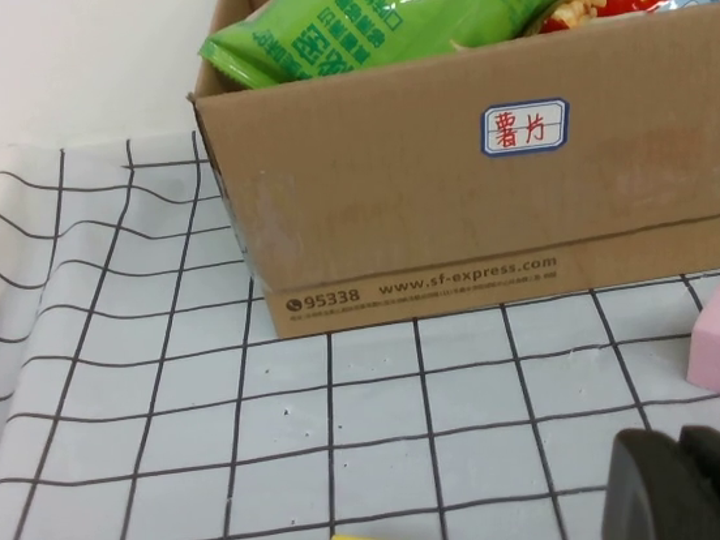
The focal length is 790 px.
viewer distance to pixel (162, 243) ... 21.2 inches
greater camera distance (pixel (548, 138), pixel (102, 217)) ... pixel (102, 217)
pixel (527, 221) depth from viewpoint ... 15.5 inches
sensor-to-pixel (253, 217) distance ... 15.2 inches
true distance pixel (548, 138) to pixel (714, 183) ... 3.5 inches
